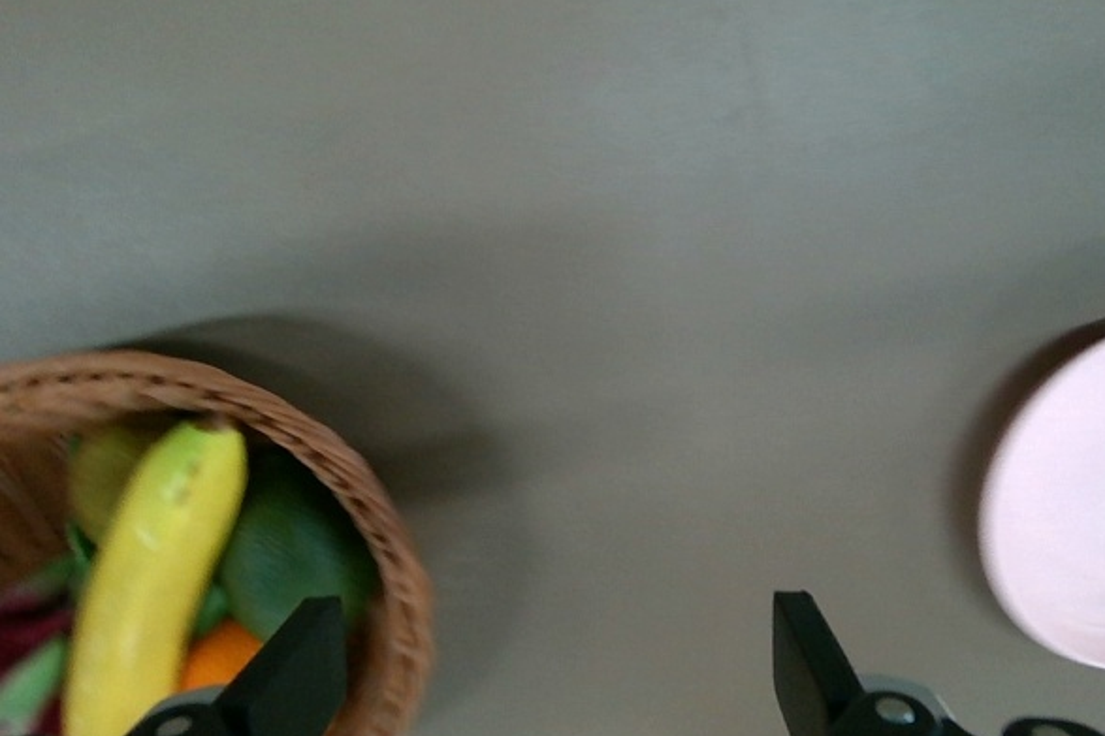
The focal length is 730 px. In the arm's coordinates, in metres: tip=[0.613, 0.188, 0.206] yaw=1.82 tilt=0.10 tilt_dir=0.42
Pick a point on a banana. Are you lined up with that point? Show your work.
Banana: at (177, 509)
Spot straight below the gripper: (574, 375)
Offset right in the image ≈ -0.153 m
Offset up in the image ≈ -0.027 m
Image right, in the arm's axes = (cos(yaw), sin(yaw)) = (cos(1.82), sin(1.82)) = (-0.247, 0.969)
Image up, in the arm's axes = (-sin(yaw), cos(yaw)) = (-0.969, -0.247)
Move = offset right × image right + offset up × image up = -0.153 × (-0.247, 0.969) + (-0.027) × (-0.969, -0.247) = (0.064, -0.142) m
Goal = tip + move = (0.613, 0.188) + (0.064, -0.142) = (0.677, 0.046) m
Length of the move = √(0.064² + (-0.142)²) = 0.156 m
Lined up (within 0.02 m)? 0.156 ≥ 0.02, so no
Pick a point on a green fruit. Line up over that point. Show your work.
Green fruit: at (294, 546)
Spot straight below the gripper: (574, 375)
Offset right in the image ≈ -0.118 m
Offset up in the image ≈ -0.053 m
Image right, in the arm's axes = (cos(yaw), sin(yaw)) = (cos(1.82), sin(1.82)) = (-0.247, 0.969)
Image up, in the arm's axes = (-sin(yaw), cos(yaw)) = (-0.969, -0.247)
Move = offset right × image right + offset up × image up = -0.118 × (-0.247, 0.969) + (-0.053) × (-0.969, -0.247) = (0.081, -0.101) m
Goal = tip + move = (0.613, 0.188) + (0.081, -0.101) = (0.694, 0.087) m
Length of the move = √(0.081² + (-0.101)²) = 0.129 m
Lined up to begin with (within 0.02 m)? 0.129 ≥ 0.02, so no
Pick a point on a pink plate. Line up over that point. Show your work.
Pink plate: at (1094, 494)
Spot straight below the gripper: (574, 375)
Offset right in the image ≈ 0.274 m
Offset up in the image ≈ -0.069 m
Image right, in the arm's axes = (cos(yaw), sin(yaw)) = (cos(1.82), sin(1.82)) = (-0.247, 0.969)
Image up, in the arm's axes = (-sin(yaw), cos(yaw)) = (-0.969, -0.247)
Move = offset right × image right + offset up × image up = 0.274 × (-0.247, 0.969) + (-0.069) × (-0.969, -0.247) = (-0.001, 0.283) m
Goal = tip + move = (0.613, 0.188) + (-0.001, 0.283) = (0.612, 0.471) m
Length of the move = √((-0.001)² + 0.283²) = 0.283 m
Lined up to begin with (within 0.02 m)? 0.283 ≥ 0.02, so no
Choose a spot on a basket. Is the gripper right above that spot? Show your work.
Basket: at (51, 396)
Spot straight below the gripper: (574, 375)
Offset right in the image ≈ -0.215 m
Offset up in the image ≈ 0.012 m (measured parallel to the ground, though from here the point appears below the landing spot)
Image right, in the arm's axes = (cos(yaw), sin(yaw)) = (cos(1.82), sin(1.82)) = (-0.247, 0.969)
Image up, in the arm's axes = (-sin(yaw), cos(yaw)) = (-0.969, -0.247)
Move = offset right × image right + offset up × image up = -0.215 × (-0.247, 0.969) + 0.012 × (-0.969, -0.247) = (0.041, -0.211) m
Goal = tip + move = (0.613, 0.188) + (0.041, -0.211) = (0.654, -0.023) m
Length of the move = √(0.041² + (-0.211)²) = 0.215 m
Lined up (within 0.02 m)? 0.215 ≥ 0.02, so no
